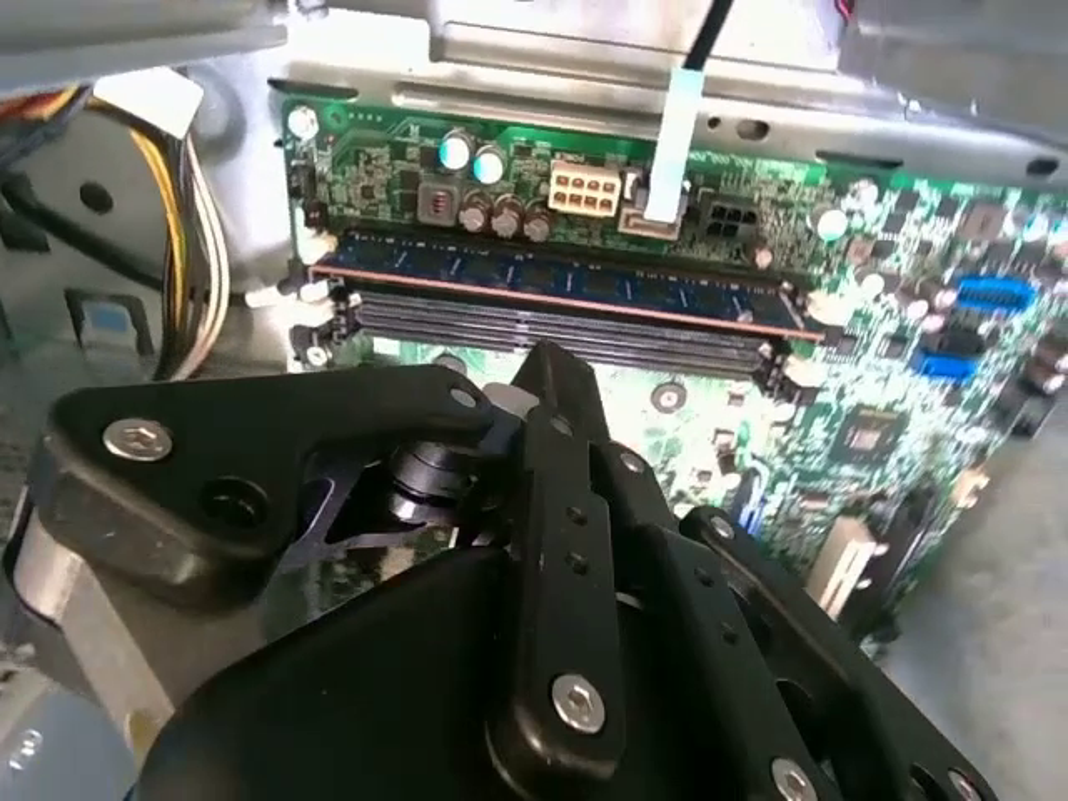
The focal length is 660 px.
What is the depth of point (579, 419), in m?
0.129
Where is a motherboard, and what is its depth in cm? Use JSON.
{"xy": [785, 312], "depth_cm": 17.9}
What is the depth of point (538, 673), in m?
0.063
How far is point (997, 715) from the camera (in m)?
0.223
